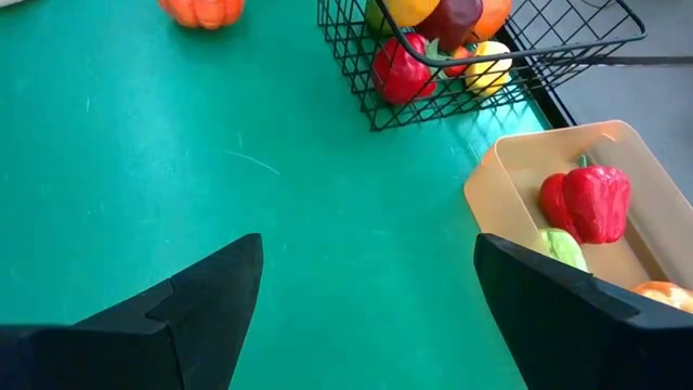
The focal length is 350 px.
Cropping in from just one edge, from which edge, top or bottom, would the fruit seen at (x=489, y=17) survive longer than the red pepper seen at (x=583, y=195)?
Bottom
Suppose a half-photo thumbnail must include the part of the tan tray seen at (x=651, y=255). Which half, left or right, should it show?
Right
